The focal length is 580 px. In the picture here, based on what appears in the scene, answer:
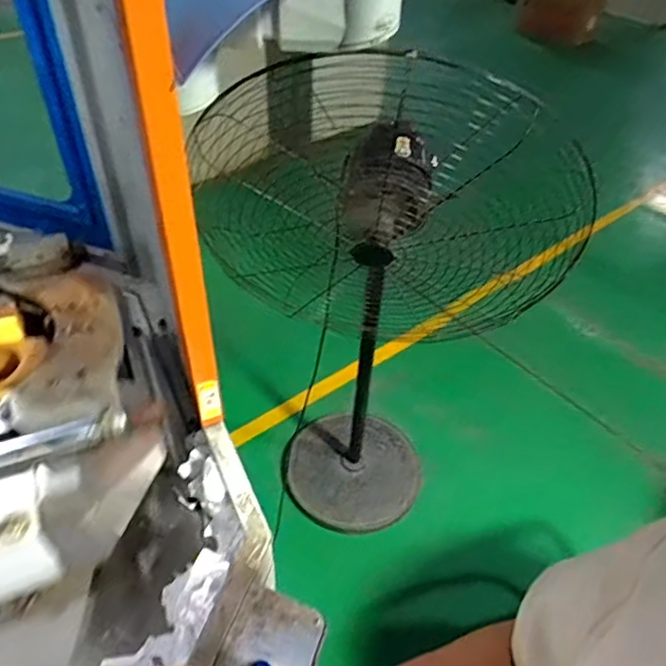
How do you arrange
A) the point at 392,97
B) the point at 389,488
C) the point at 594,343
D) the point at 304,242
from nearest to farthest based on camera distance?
the point at 392,97, the point at 304,242, the point at 389,488, the point at 594,343

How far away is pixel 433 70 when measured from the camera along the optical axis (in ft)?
2.159

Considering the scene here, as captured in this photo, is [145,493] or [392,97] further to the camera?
[145,493]

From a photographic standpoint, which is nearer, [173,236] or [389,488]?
[173,236]

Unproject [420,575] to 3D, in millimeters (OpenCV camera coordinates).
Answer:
(235, 649, 1553)

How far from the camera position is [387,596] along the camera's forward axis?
1.528 meters

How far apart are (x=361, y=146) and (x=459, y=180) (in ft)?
0.502

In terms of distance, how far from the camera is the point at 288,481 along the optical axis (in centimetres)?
179.8

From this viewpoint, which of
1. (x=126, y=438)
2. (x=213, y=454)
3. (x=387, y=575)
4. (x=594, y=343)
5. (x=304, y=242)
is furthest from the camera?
(x=594, y=343)

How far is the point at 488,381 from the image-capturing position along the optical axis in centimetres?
198.3

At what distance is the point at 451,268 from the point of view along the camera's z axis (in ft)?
3.320

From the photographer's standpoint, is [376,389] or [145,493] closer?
[145,493]

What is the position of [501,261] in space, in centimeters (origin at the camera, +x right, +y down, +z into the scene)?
(28.6, -12.2, 98.3)

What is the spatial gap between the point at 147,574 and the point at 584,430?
1.493 meters

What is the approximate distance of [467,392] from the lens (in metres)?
1.871

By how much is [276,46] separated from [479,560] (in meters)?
1.385

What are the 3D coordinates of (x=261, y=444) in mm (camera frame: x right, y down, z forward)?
(-229, 355, 1847)

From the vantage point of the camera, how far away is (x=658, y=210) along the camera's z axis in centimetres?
231.7

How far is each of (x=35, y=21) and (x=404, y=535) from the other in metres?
1.405

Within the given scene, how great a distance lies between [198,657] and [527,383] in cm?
163.5

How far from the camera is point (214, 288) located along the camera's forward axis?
1804mm

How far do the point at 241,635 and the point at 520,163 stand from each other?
2.204 ft

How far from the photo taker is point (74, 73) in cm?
94.2
